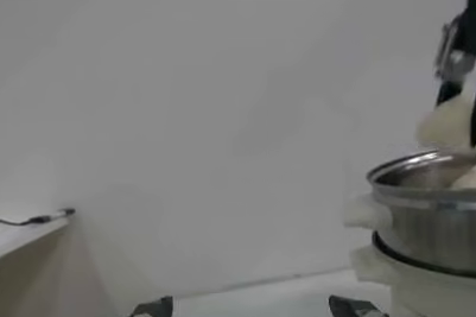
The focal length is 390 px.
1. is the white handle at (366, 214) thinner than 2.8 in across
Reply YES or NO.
YES
